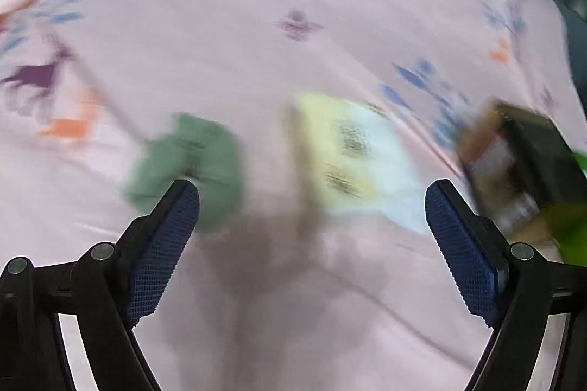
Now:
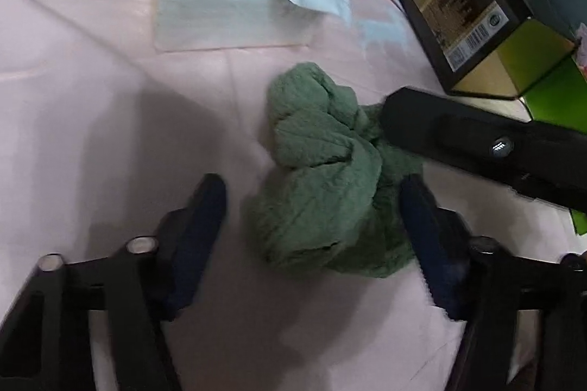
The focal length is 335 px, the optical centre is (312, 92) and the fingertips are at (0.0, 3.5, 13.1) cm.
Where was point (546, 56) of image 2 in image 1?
[568, 220]
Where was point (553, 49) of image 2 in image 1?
[576, 213]
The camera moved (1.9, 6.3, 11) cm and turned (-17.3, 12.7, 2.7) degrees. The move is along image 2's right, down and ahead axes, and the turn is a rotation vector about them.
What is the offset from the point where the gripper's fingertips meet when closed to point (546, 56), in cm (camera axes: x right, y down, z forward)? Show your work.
Same point in image 1: (568, 220)
Lens distortion: too large to triangulate
Depth ~ 23.3 cm
Right of the camera ~ 19.8 cm
Down from the camera ~ -3.0 cm
From the fingertips = (right, down, depth) - fingertips = (19.8, -3.0, 23.3) - (0.0, 3.5, 13.1) = (19.8, -6.5, 10.2) cm
Would the fingertips close on that exact spot? no
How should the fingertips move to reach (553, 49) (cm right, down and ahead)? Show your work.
Same point in image 1: (576, 213)
Lens distortion: too large to triangulate
Depth ~ 22.5 cm
Right of the camera ~ 20.0 cm
Down from the camera ~ -3.6 cm
From the fingertips = (right, down, depth) - fingertips = (20.0, -3.6, 22.5) - (0.0, 3.5, 13.1) = (20.0, -7.1, 9.4) cm
Would the fingertips close on that exact spot? no
